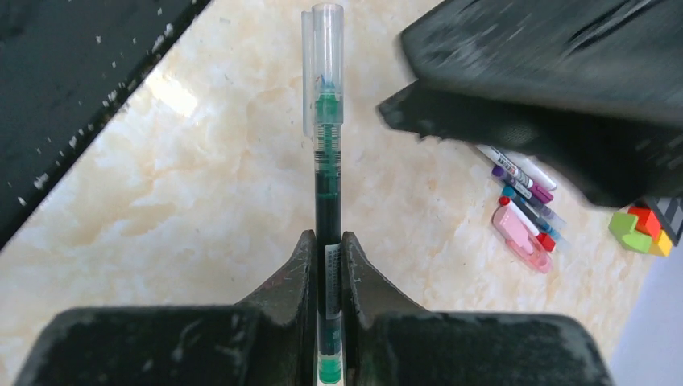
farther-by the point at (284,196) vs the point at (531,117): 3.6 in
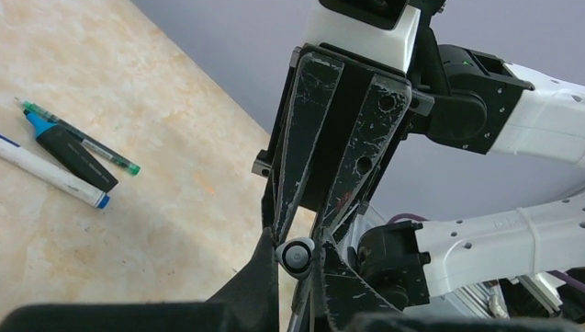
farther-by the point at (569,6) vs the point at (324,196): 13.3 in
